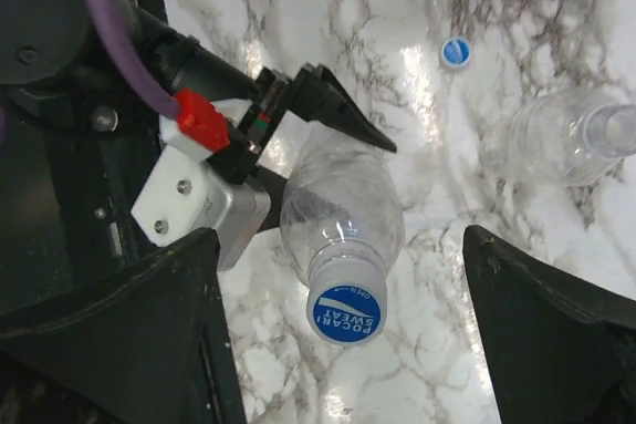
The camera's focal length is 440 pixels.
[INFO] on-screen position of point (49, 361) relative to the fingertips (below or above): below
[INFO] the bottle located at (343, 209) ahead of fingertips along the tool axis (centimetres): 3.1
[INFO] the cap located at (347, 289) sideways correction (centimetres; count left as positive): -0.3
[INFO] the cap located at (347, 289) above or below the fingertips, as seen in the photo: below
